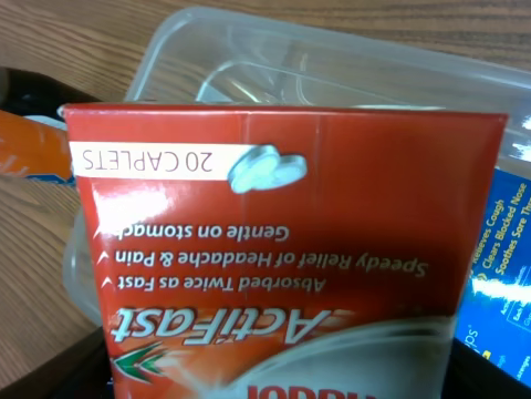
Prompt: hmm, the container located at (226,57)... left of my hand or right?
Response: left

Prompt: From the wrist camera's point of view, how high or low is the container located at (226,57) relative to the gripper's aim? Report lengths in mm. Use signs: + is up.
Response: 56

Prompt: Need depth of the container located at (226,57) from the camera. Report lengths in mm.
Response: 257

